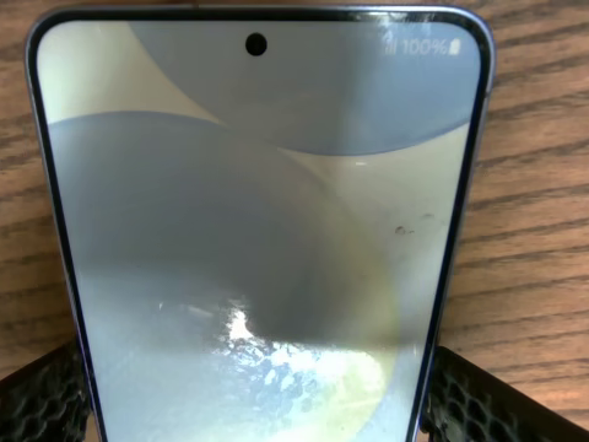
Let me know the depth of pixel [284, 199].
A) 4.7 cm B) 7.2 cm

B

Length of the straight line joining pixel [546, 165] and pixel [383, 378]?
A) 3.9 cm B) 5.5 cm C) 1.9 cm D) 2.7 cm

B

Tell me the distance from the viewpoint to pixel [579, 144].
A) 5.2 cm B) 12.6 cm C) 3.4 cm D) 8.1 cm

D

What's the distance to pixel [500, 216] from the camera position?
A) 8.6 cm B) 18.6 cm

A

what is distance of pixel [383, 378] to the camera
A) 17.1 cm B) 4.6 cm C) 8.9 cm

C

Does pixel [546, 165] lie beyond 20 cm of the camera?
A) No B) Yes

A

